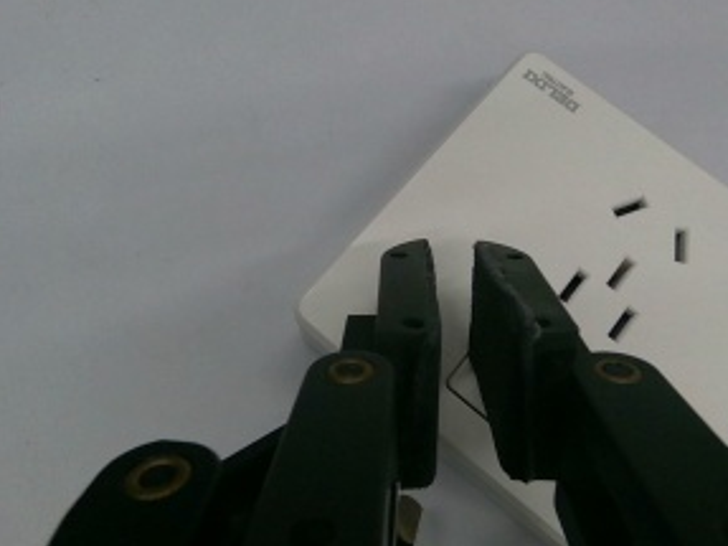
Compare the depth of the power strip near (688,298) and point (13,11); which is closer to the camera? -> the power strip near (688,298)
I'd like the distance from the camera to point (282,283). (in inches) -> roughly 5.5 in
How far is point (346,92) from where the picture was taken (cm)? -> roughly 15.4 cm
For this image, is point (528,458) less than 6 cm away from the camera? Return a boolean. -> false
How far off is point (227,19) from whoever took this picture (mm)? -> roughly 161 mm
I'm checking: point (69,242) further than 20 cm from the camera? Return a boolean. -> false
